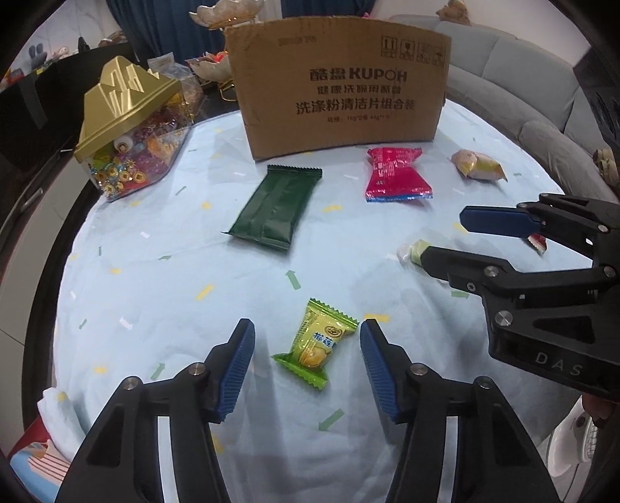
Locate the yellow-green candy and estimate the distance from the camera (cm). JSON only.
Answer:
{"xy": [316, 342], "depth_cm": 11.5}

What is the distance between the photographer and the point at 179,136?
28.7cm

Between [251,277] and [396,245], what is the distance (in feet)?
0.34

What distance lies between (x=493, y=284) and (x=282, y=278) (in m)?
0.12

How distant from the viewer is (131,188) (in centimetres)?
23.5

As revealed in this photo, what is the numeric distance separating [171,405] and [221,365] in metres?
0.03

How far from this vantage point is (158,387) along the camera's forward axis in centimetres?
6.6

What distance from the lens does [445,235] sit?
0.538ft

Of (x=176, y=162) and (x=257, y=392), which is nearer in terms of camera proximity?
(x=257, y=392)

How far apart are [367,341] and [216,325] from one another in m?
0.09

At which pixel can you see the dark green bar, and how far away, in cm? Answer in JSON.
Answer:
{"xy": [275, 206], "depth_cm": 17.8}

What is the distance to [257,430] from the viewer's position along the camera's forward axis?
101 millimetres

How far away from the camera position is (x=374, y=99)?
195mm

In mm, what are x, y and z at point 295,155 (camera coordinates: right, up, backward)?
(-12, 115, -237)

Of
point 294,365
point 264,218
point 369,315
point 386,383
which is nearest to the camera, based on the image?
point 386,383

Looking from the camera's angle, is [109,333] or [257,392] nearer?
[257,392]

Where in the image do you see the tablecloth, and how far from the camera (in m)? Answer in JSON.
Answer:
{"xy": [155, 271], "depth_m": 0.166}

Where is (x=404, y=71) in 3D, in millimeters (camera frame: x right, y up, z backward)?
(98, 194, -168)

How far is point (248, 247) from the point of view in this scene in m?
0.17

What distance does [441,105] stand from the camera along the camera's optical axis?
0.20 meters
